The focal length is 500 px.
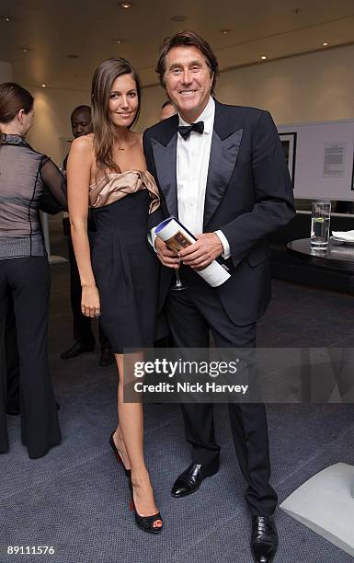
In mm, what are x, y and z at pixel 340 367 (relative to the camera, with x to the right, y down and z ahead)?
(1092, 573, 3342)

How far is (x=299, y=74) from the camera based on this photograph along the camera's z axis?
8867mm

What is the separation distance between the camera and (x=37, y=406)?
2.33 metres

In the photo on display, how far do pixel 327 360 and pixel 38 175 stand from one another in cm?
233

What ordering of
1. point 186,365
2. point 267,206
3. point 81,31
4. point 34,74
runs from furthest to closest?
point 34,74 > point 81,31 > point 186,365 > point 267,206

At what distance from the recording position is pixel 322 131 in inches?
209

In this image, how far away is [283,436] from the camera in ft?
8.10

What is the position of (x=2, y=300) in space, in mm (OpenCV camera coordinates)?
(-795, 86, 2281)

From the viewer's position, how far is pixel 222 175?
1592 millimetres

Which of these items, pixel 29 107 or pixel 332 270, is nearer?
pixel 332 270

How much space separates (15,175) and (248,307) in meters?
1.16

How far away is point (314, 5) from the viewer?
619cm

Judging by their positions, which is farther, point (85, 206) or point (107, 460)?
point (107, 460)

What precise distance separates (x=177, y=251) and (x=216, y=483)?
3.53 feet

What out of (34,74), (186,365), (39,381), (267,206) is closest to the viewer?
(267,206)

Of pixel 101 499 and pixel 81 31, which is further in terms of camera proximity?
pixel 81 31

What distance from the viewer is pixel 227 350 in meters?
1.73

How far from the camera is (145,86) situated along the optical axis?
12016 millimetres

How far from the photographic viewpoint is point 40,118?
12844mm

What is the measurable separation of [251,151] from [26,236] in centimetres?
112

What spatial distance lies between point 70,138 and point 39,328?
478 inches

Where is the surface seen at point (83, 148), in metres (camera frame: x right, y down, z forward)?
(-0.31, -0.45, 1.68)

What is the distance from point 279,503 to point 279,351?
178 centimetres
